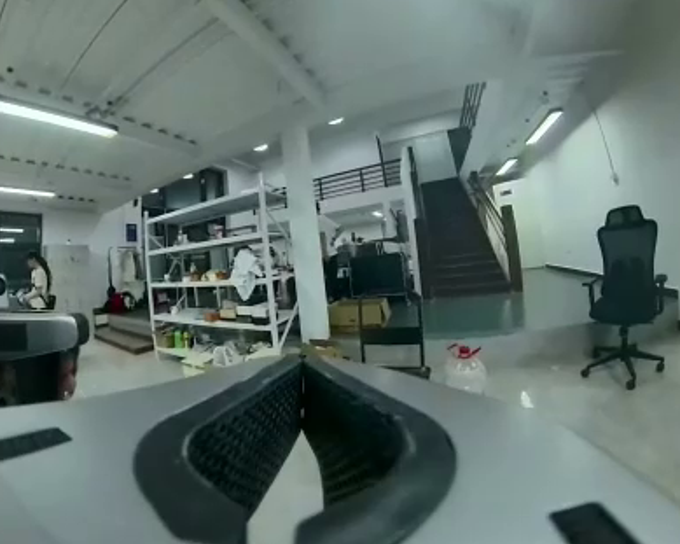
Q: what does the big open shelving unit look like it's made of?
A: it looks like it's made of white painted metal.
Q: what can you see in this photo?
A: there's a staircase with railings, a white shelving unit full of stuff, a black office chair, a clear plastic container with a red top, some cardboard boxes, ceiling lights and a person off to the left.
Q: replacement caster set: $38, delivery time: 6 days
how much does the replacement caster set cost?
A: the replacement caster set costs $38.
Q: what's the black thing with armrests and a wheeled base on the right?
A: an office chair
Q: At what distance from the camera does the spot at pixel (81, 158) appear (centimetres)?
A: 252
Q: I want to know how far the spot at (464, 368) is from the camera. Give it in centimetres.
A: 153
